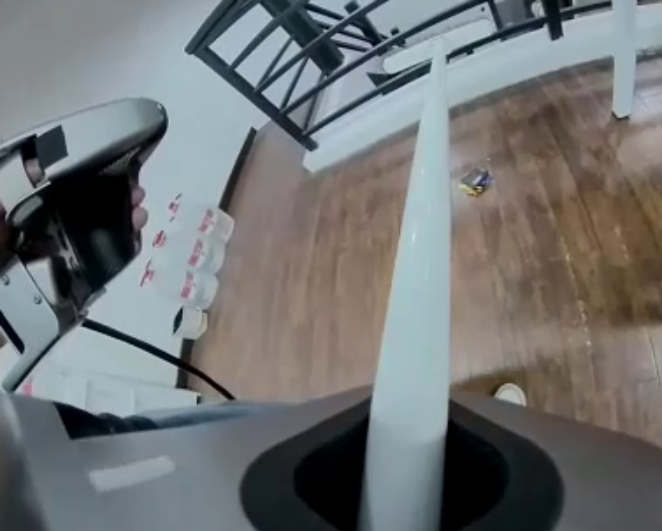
Query: camera to the spot at column 378, row 146 longer than camera to the spot at column 482, row 118? Write 1 for yes and 0 for no.
Result: 1
Query: Which has the lower depth value, the spot at column 629, row 101 or the spot at column 350, row 21? Reply in plain English.
Result: Looks like the spot at column 629, row 101.
Query: need distance the spot at column 378, row 146 to the spot at column 629, row 101
Reply in plain English.
Result: Around 116.1 centimetres, point to point.
Query: depth of the spot at column 654, row 338
Reply in plain English.
Result: The spot at column 654, row 338 sits about 32.2 centimetres away.
Query: Compute the depth of the spot at column 371, row 94 in camera coordinates. Reply in plain English.
Result: Looks like 116.0 centimetres.
Query: How far into the scene is the spot at column 257, row 371, counting from the camera? Reply in plain English.
Result: I'd estimate 140.9 centimetres.
